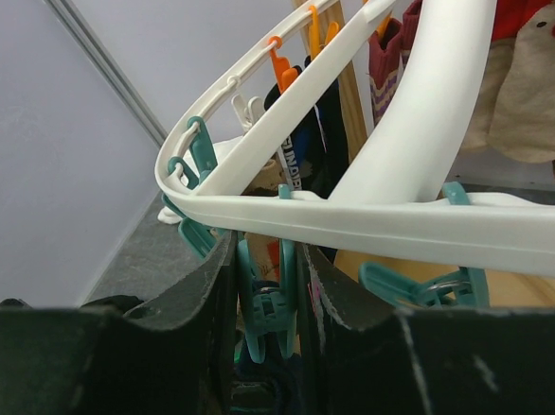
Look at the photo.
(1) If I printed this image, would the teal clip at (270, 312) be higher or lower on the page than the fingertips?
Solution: lower
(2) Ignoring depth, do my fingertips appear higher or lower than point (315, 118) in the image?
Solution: lower
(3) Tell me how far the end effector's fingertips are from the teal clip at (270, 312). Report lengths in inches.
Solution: 1.1
